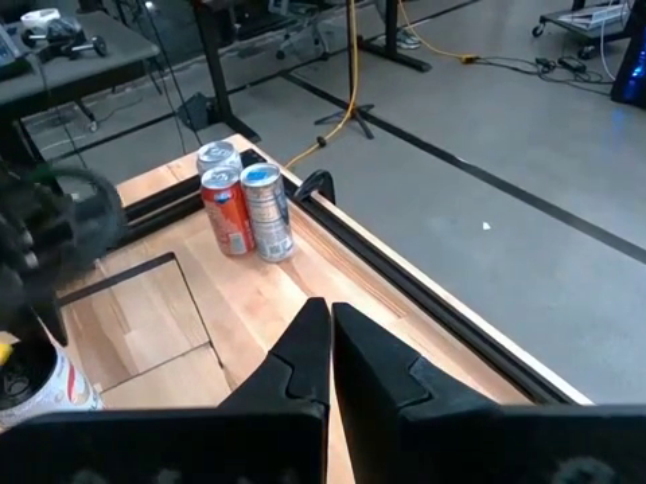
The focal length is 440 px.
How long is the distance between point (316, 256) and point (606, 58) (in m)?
3.338

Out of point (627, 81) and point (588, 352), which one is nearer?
point (588, 352)

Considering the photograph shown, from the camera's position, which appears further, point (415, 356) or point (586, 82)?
point (586, 82)

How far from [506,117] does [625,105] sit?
665mm

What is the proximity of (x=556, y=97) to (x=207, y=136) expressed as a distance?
214.9cm

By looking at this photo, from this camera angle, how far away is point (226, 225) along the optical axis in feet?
1.937

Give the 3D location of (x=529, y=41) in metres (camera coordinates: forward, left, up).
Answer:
(3.382, -1.563, 1.530)

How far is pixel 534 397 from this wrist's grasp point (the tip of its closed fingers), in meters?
0.418

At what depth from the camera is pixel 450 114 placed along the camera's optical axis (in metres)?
2.665

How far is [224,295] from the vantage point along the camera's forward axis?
0.585m

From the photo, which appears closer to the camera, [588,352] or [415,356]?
[415,356]

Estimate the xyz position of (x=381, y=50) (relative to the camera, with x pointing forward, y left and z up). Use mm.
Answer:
(3474, -458, 1520)

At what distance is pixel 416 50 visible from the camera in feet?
11.460

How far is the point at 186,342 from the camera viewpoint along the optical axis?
53.4 centimetres

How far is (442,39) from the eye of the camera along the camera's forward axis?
3598mm

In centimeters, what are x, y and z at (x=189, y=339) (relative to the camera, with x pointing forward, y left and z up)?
(53.6, 16.8, -12.2)

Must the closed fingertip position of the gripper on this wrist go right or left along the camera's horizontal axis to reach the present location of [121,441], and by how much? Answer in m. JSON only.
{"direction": "left", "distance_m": 0.020}

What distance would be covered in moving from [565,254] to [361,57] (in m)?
2.414

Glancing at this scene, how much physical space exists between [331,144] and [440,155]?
60.7cm

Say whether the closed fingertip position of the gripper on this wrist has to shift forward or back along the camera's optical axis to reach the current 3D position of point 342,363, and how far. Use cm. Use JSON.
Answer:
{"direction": "back", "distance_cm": 2.4}

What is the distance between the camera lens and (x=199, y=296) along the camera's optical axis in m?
0.587

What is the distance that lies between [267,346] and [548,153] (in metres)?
2.206

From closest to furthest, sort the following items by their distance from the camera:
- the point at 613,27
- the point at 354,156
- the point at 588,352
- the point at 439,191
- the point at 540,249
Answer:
1. the point at 588,352
2. the point at 540,249
3. the point at 439,191
4. the point at 354,156
5. the point at 613,27

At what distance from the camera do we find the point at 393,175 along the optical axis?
87.96 inches

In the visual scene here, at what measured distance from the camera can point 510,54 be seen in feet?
10.668

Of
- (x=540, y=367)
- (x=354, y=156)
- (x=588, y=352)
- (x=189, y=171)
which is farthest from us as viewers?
(x=354, y=156)

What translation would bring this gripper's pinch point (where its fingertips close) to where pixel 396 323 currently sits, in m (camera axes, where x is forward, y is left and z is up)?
(0.421, -0.083, -0.080)
